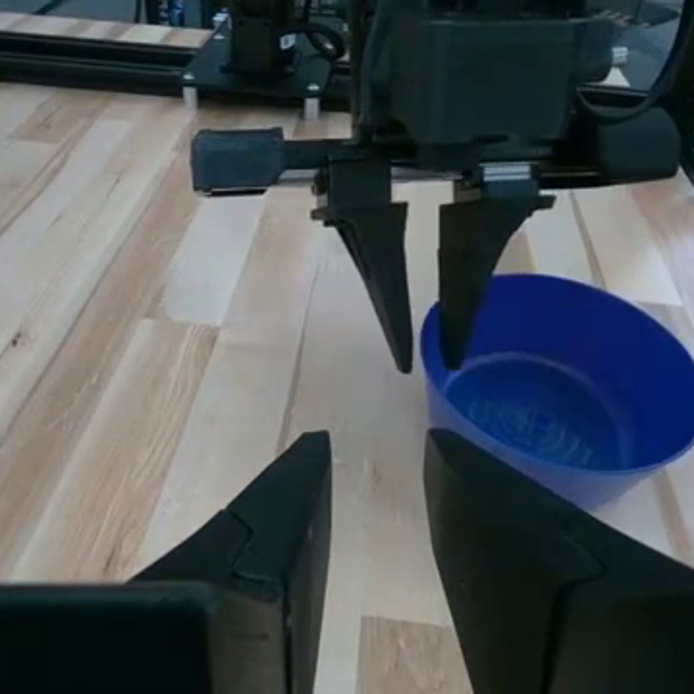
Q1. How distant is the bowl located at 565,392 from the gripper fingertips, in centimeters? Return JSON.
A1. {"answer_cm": 21.1}

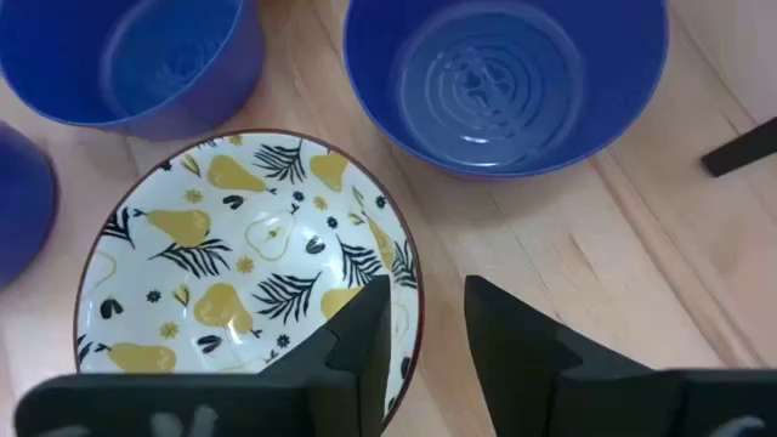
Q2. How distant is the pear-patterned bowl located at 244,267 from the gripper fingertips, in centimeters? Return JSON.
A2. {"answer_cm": 9.8}

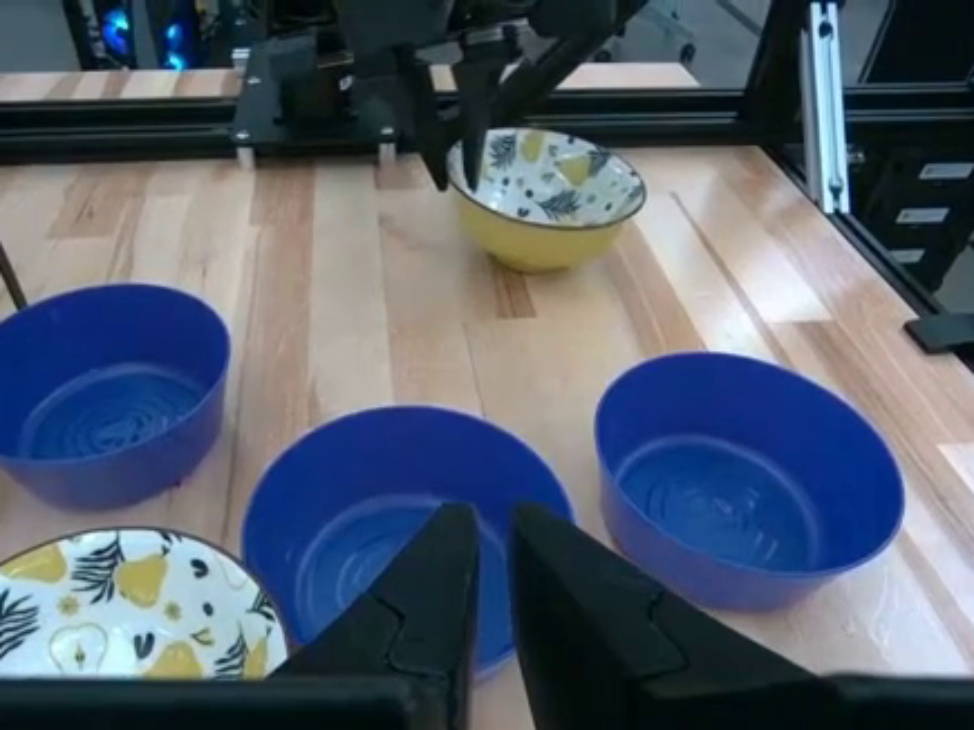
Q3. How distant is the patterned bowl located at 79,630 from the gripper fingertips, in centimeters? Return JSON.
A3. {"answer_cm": 21.2}

